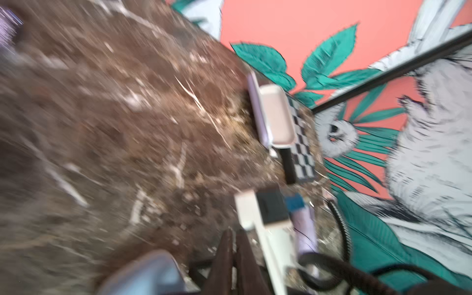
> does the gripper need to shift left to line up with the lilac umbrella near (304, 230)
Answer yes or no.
No.
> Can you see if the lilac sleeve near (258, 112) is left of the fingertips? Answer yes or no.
No.
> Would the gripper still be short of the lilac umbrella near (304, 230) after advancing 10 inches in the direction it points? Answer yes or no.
No.
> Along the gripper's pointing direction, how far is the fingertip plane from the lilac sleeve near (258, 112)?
Around 12.5 inches.
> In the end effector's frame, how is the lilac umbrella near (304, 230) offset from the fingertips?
Right: 6.8 inches, down: 10.4 inches, forward: 8.0 inches.
